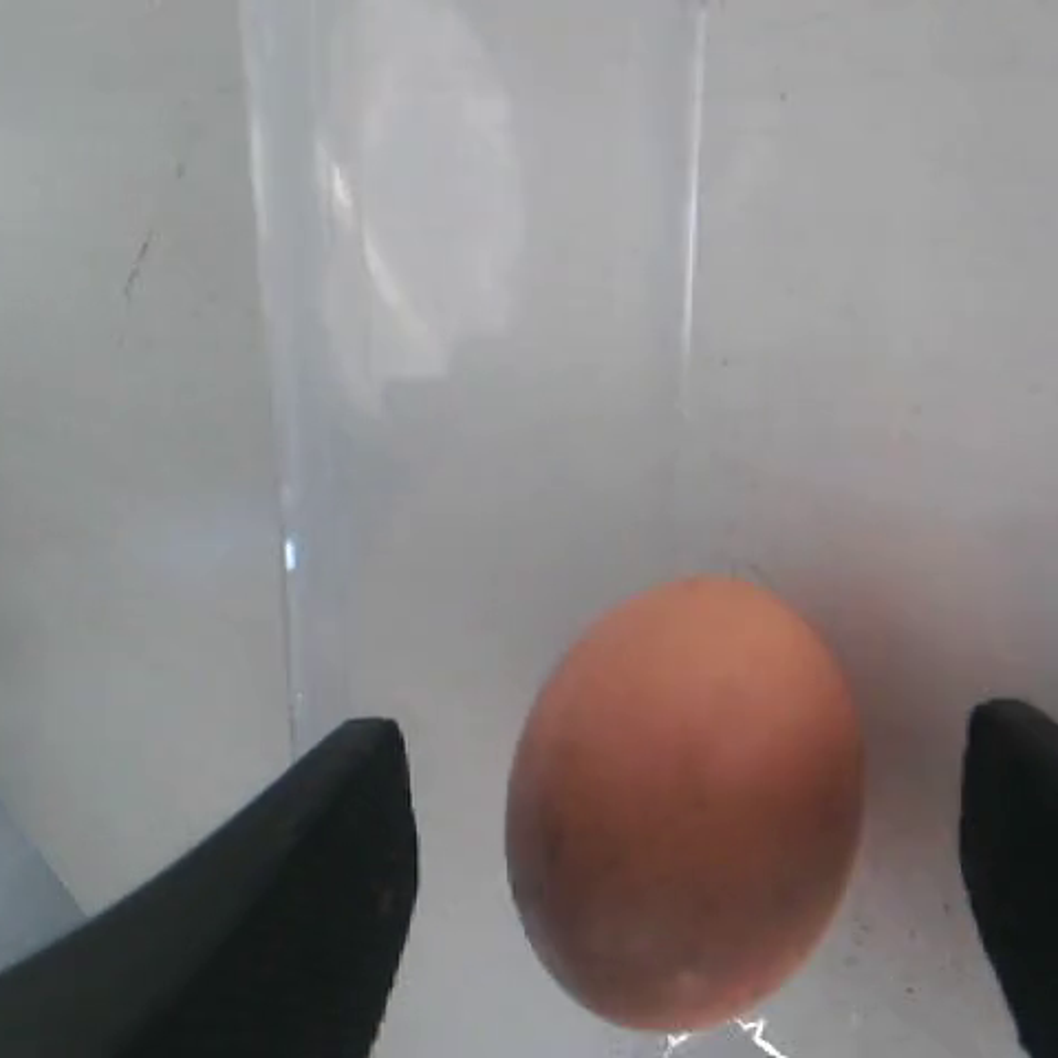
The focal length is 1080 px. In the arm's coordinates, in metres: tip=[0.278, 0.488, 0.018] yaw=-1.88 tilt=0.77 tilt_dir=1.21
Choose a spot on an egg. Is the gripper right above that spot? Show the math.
Egg: at (686, 781)
Going straight down, the gripper lands at: (685, 791)
Gap right in the image ≈ 0.004 m
Gap up in the image ≈ 0.006 m
Image right, in the arm's axes = (cos(yaw), sin(yaw)) = (cos(-1.88), sin(-1.88)) = (-0.304, -0.953)
Image up, in the arm's axes = (-sin(yaw), cos(yaw)) = (0.953, -0.304)
Move = gap right × image right + gap up × image up = 0.004 × (-0.304, -0.953) + 0.006 × (0.953, -0.304) = (0.005, -0.006) m
Target = tip + move = (0.278, 0.488) + (0.005, -0.006) = (0.283, 0.482) m
Length of the move = √(0.005² + (-0.006)²) = 0.008 m
Lined up (within 0.02 m)? 0.008 < 0.02, so yes
